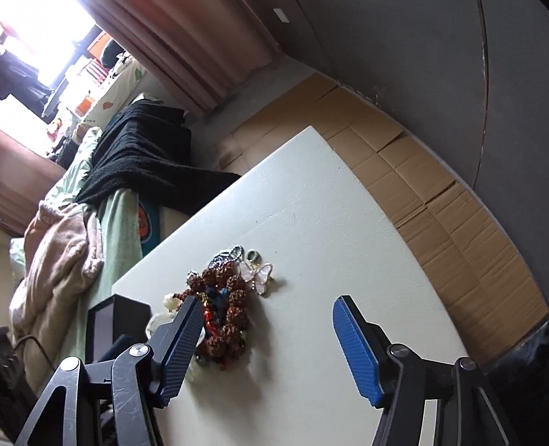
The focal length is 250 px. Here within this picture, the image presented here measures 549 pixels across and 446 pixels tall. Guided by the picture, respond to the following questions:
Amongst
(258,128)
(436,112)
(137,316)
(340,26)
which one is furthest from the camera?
(258,128)

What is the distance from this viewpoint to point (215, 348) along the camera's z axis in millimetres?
193

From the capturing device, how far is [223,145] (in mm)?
1241

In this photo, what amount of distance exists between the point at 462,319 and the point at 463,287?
75 mm

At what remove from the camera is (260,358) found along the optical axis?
19.7 cm

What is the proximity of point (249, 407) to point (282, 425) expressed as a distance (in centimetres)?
3.6

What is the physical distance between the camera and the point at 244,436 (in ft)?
0.541

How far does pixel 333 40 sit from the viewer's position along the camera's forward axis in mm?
708

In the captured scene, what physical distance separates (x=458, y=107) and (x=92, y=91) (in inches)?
96.65

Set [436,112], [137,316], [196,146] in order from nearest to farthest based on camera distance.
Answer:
1. [137,316]
2. [436,112]
3. [196,146]

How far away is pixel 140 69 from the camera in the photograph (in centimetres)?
117.3

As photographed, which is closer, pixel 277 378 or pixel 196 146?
pixel 277 378

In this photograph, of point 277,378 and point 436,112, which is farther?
point 436,112

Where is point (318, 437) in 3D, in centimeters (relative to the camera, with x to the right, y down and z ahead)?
(3.6, 16.2, 13.9)

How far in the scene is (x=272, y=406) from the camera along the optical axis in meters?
0.170

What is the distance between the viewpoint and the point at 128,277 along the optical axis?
1.215 feet

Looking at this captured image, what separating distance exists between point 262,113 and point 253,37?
0.532 metres

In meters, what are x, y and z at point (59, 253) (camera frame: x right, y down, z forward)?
(-0.541, 0.069, 0.462)

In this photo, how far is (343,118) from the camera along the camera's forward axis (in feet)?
2.922

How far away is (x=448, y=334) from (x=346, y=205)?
0.454 feet

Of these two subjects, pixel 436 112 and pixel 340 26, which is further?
pixel 340 26

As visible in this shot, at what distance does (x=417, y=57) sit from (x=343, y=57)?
0.417 m

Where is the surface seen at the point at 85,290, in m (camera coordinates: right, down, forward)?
(-0.433, 0.148, 0.444)
